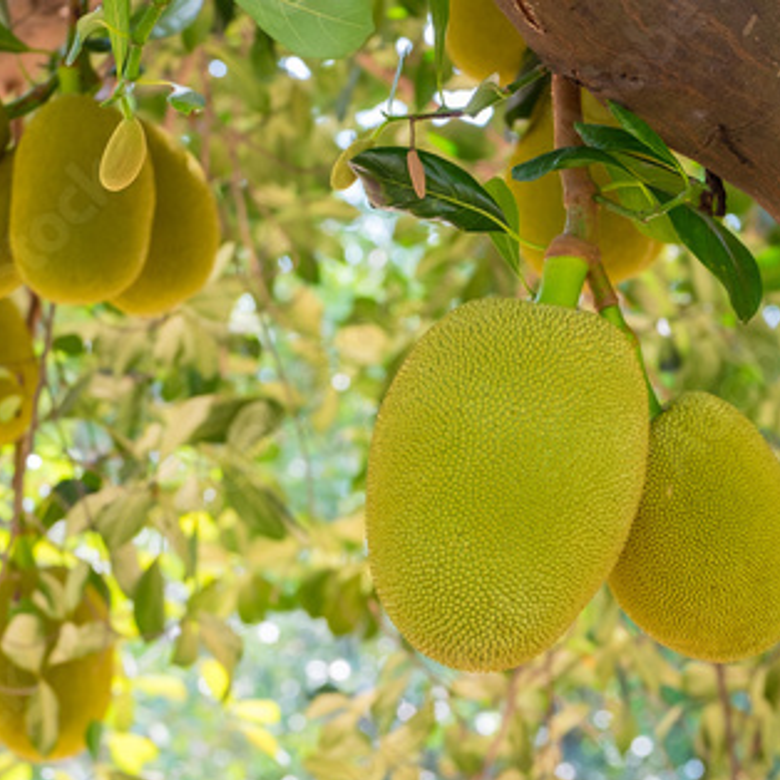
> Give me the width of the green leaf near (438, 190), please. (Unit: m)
0.05
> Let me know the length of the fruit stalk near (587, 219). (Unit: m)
0.30
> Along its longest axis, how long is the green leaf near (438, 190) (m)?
0.14
